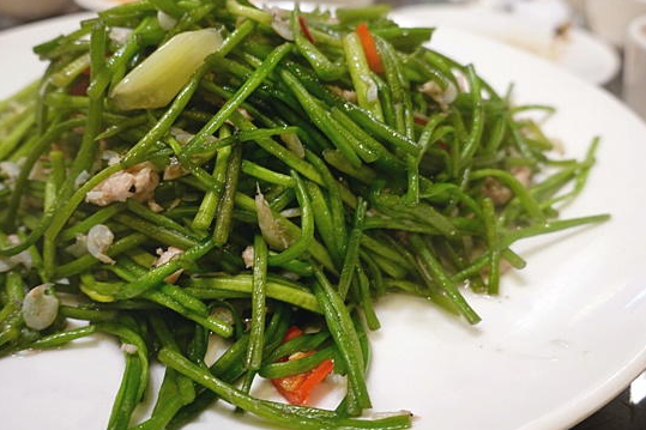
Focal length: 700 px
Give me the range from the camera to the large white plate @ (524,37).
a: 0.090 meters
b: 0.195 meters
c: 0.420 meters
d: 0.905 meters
c
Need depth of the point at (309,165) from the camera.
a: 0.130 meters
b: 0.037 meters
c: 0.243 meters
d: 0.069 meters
c
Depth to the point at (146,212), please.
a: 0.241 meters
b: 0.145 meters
a
